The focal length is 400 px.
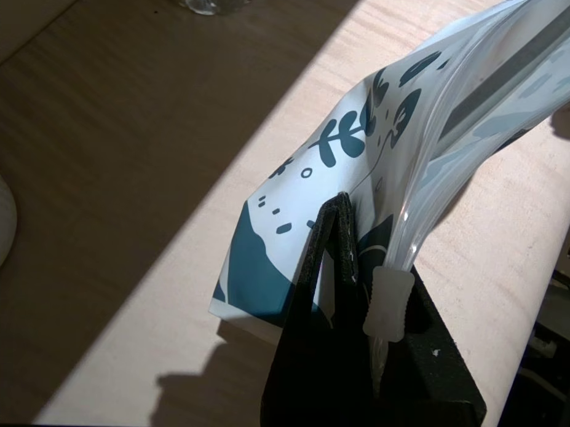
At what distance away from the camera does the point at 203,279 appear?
0.213 metres

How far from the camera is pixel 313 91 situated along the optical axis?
10.15 inches

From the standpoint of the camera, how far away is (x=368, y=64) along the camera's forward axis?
0.267 meters

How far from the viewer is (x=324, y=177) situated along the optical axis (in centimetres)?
13.8

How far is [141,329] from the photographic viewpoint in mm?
203

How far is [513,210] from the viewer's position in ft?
0.777

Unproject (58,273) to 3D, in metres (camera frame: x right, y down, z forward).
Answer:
(-0.115, 0.030, 0.211)

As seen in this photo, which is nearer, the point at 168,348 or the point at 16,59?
the point at 168,348

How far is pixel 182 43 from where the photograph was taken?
26.4 cm

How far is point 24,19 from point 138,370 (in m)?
0.209

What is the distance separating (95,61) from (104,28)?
2.6cm

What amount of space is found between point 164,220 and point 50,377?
0.091 m

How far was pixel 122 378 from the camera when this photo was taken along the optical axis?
0.642 ft

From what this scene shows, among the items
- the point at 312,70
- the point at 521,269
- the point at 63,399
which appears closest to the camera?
the point at 63,399

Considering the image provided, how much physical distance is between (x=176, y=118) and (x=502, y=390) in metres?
0.241

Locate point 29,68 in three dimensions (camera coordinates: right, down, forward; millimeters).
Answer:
(-151, -86, 249)

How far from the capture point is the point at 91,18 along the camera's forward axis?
0.264 m

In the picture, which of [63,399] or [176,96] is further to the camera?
[176,96]

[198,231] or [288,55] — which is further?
[288,55]

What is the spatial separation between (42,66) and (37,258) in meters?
0.119

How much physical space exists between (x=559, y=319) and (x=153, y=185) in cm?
80.0

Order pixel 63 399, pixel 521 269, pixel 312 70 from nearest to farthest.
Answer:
1. pixel 63 399
2. pixel 521 269
3. pixel 312 70

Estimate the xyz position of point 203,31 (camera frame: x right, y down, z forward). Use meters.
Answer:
(-0.053, -0.120, 0.268)
